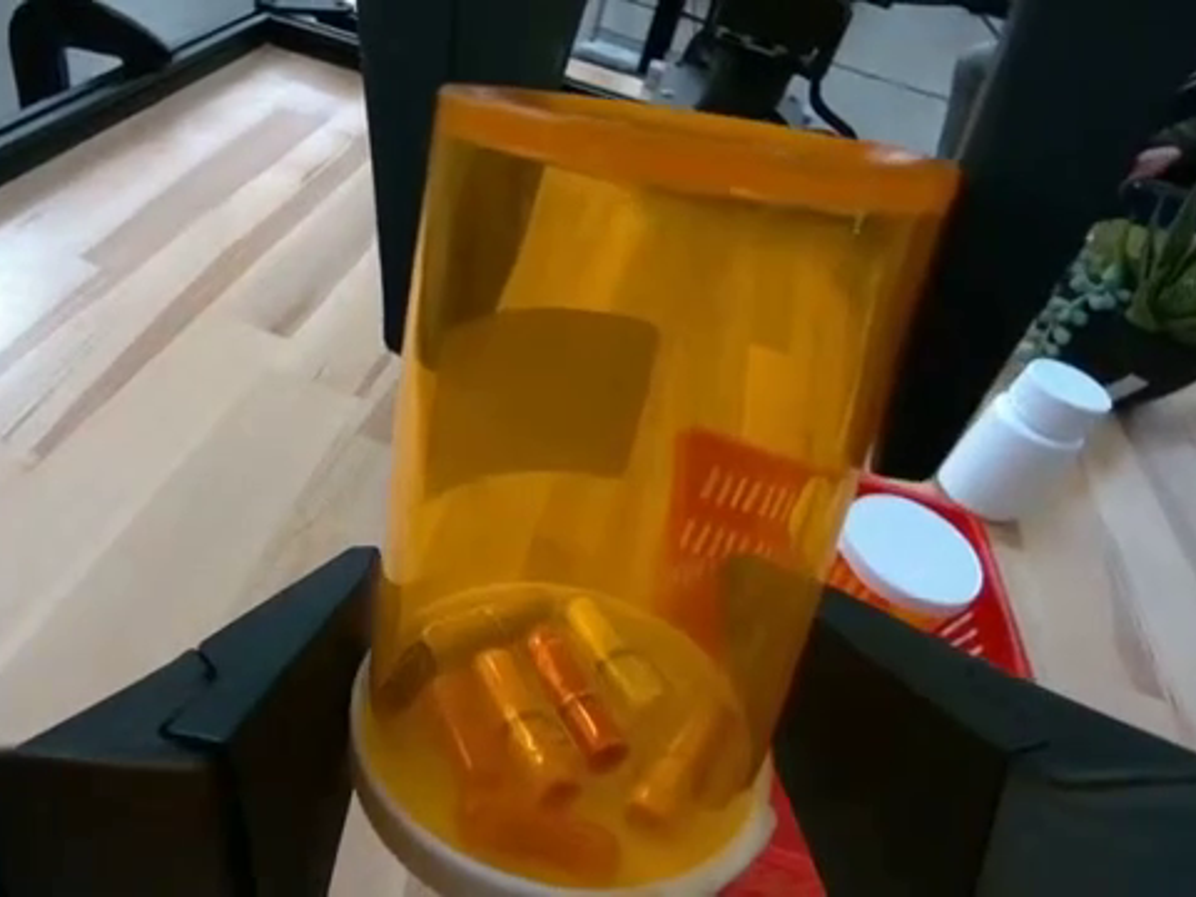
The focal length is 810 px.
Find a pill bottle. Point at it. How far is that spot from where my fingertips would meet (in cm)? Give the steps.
Where the fingertips would meet: pixel (571, 596), depth ≈ 11.0 cm
Pill bottle: pixel (671, 265), depth ≈ 5.8 cm
Ahead = object depth − fingertip depth = 5.8 − 11.0 = -5.2 cm
Right of the fingertips ≈ 0.2 cm
Down from the fingertips ≈ -3.3 cm
Distance = √(ahead² + right² + down²) = √((-5.2)² + 0.2² + (-3.3)²) = 6.2 cm
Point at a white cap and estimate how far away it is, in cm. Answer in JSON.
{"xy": [1057, 397], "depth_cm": 34.4}
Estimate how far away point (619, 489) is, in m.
0.066
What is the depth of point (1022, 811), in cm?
5.8
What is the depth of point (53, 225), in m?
0.399
